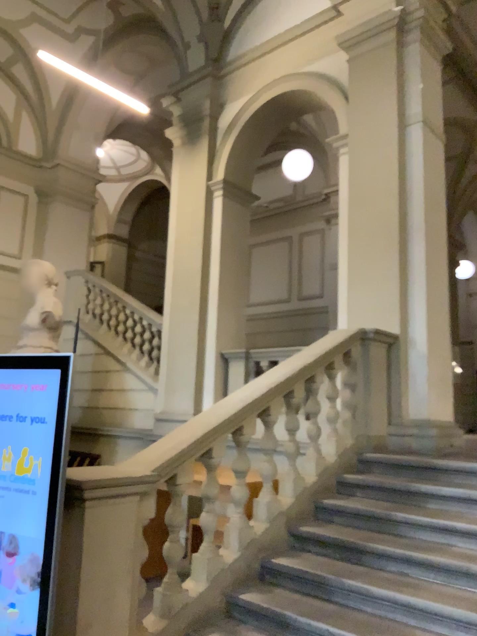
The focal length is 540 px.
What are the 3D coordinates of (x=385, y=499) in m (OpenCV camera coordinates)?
(1.00, 1.26, 3.68)

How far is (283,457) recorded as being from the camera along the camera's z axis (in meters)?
3.78

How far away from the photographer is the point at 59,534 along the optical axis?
7.32 ft

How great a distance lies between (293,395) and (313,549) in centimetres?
105

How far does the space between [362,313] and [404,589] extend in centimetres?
263

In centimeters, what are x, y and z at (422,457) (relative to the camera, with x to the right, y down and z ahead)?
(136, 104, 397)

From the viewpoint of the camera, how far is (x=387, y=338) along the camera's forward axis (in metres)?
4.71

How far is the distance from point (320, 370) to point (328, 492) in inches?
35.6

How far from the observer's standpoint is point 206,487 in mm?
3125

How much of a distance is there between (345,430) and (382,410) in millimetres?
422

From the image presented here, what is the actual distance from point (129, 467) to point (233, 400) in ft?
3.03

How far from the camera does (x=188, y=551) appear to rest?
2.98m

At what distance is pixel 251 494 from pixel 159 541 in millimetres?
1153

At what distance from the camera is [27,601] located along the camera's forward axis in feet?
6.97

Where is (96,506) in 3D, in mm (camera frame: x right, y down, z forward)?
(-652, 871, 2445)

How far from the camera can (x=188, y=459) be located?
9.78 feet

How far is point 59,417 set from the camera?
7.27ft

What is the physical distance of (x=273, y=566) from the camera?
128 inches
